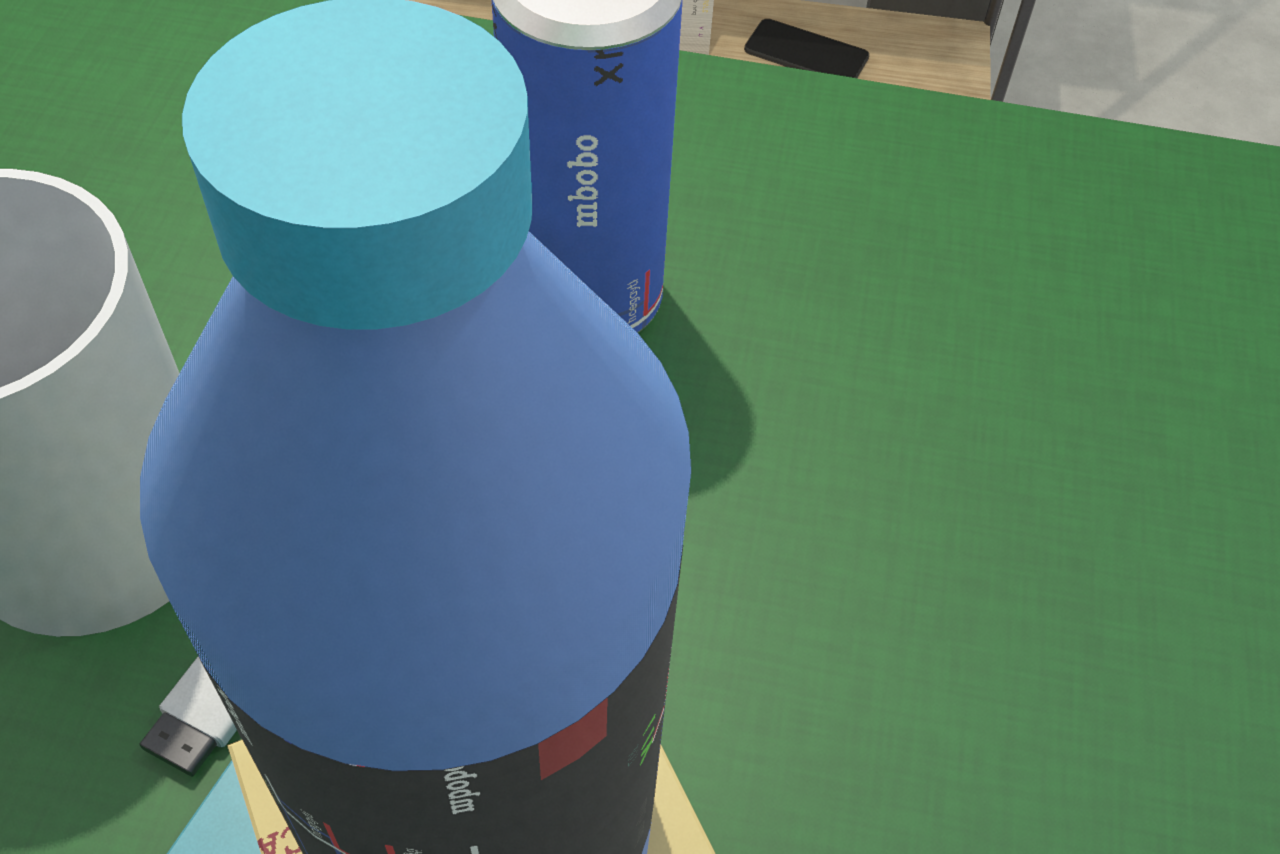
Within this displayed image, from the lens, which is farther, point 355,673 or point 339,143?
point 355,673

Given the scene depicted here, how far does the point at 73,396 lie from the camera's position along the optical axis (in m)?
0.321

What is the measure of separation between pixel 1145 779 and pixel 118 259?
30.9 cm

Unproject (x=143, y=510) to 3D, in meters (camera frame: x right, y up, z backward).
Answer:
(-0.057, -0.010, -0.155)

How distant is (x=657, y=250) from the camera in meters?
0.437

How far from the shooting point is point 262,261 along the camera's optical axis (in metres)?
0.116

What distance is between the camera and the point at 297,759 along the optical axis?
164 mm

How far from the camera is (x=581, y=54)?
35.7cm

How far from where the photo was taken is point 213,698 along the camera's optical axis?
37.5 centimetres

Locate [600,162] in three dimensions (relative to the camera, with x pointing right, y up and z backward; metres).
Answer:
(-0.011, 0.076, -0.388)

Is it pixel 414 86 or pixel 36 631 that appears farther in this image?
pixel 36 631

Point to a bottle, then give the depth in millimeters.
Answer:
(414,457), 131 millimeters

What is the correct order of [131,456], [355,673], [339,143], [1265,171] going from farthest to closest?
[1265,171]
[131,456]
[355,673]
[339,143]

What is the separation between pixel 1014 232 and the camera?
0.501 metres

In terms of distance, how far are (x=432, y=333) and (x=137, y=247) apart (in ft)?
1.296

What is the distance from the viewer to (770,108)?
0.537 m

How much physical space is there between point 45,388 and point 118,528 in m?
0.062

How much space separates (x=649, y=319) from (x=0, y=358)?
20.4 cm
